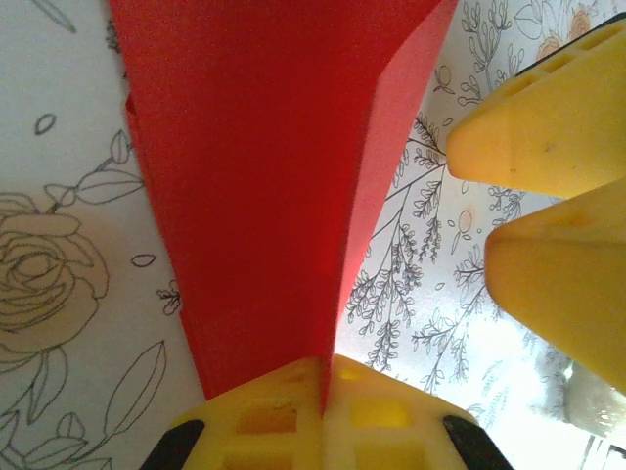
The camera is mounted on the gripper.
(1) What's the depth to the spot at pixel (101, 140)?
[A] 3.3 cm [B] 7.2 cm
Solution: [B] 7.2 cm
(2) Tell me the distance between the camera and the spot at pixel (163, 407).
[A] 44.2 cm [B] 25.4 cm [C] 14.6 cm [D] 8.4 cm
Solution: [D] 8.4 cm
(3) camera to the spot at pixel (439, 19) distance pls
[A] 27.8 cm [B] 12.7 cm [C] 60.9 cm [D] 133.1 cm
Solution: [B] 12.7 cm
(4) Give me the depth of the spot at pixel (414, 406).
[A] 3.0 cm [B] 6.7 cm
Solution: [B] 6.7 cm
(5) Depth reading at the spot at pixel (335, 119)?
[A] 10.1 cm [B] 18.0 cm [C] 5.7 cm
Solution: [A] 10.1 cm
